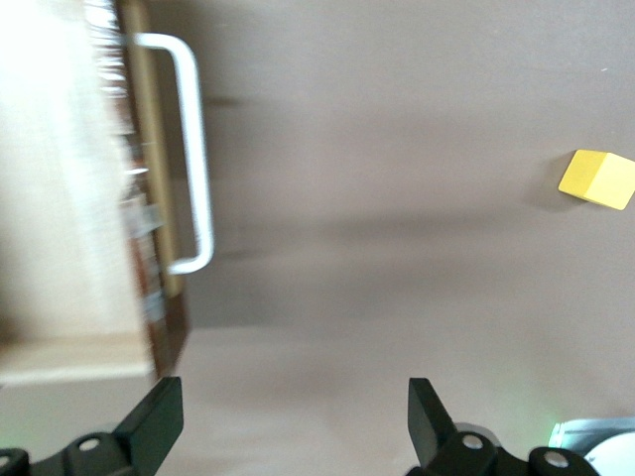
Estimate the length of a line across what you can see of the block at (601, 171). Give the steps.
True size ≈ 5.0 cm
Edges: (592, 201), (608, 153)
Size in the image = sqrt((608 - 592)^2 + (201 - 153)^2) = 51 px
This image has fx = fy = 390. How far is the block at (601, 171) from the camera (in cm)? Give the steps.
Depth = focal length * true size / size in the image = 390 * 5.0 / 51 = 38.2 cm
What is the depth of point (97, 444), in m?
0.10
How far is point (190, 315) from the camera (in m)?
0.48
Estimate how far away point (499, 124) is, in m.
0.42
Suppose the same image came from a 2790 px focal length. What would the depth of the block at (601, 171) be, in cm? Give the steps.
Depth = focal length * true size / size in the image = 2790 * 5.0 / 51 = 273.5 cm
